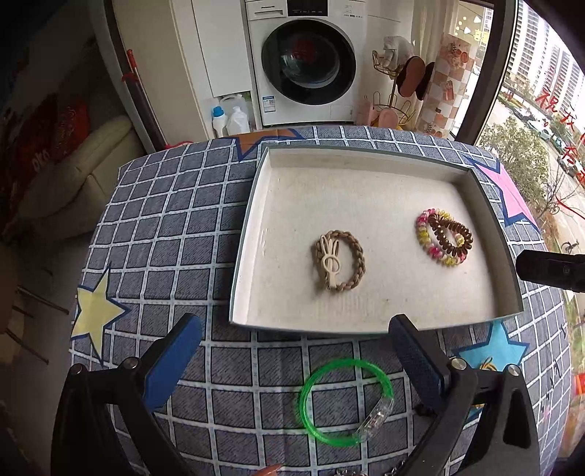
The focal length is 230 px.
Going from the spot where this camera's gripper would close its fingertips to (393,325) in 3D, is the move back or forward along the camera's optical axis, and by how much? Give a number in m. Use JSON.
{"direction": "back", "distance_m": 0.033}

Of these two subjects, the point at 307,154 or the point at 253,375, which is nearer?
the point at 253,375

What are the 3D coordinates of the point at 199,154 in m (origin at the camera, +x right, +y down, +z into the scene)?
(-0.149, -0.149, 0.307)

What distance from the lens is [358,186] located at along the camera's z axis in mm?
256

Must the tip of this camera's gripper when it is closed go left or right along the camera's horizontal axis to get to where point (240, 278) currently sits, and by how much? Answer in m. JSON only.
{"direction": "left", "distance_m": 0.045}

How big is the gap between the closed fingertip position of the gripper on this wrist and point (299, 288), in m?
0.07

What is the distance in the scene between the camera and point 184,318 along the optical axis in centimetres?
9.3

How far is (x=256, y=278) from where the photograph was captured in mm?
206

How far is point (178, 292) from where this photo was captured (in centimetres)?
20.2

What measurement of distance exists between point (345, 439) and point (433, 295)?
15.4 cm

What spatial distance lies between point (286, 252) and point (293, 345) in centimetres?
8.8

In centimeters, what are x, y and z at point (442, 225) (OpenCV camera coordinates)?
(16.8, -2.8, 21.6)

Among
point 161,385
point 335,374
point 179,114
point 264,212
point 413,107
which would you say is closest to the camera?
point 161,385

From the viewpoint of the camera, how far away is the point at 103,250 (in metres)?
0.23

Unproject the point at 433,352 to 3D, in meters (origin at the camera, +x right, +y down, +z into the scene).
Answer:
(0.054, 0.039, 0.069)

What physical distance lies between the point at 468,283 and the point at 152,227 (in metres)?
0.38

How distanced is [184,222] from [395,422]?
30.3 cm

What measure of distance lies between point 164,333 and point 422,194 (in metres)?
0.33

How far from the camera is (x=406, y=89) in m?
0.79

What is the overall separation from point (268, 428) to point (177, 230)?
0.23 metres

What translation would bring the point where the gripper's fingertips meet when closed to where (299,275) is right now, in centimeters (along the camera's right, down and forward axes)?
(0.4, -1.2, 7.5)

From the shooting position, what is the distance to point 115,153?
740mm

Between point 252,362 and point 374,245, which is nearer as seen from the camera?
point 252,362

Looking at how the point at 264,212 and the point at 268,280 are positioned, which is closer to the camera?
the point at 268,280

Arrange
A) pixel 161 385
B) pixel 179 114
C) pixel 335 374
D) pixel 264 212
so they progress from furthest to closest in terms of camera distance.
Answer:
pixel 179 114
pixel 264 212
pixel 335 374
pixel 161 385

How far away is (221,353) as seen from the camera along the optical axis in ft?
0.57

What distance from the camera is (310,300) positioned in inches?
7.61
